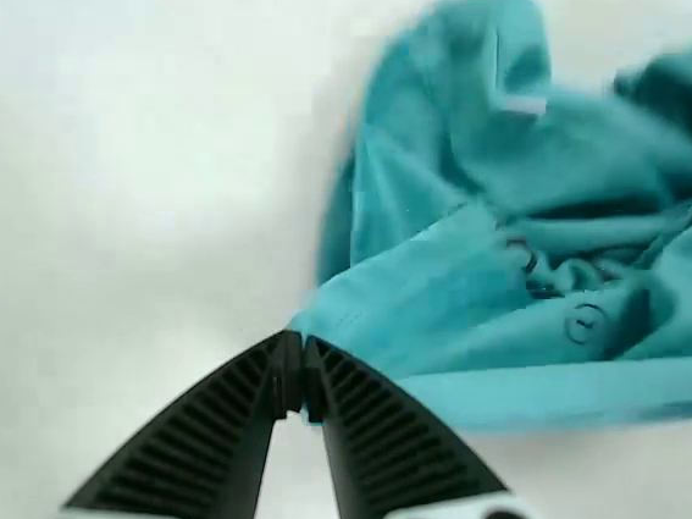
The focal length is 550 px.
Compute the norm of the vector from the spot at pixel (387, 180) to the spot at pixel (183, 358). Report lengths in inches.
4.6
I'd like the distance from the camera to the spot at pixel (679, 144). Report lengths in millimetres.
195
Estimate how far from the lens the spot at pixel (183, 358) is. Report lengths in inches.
9.4
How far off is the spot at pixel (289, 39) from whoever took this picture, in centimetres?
23.2
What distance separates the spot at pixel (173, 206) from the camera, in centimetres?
23.8
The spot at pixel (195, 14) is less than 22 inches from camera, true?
yes
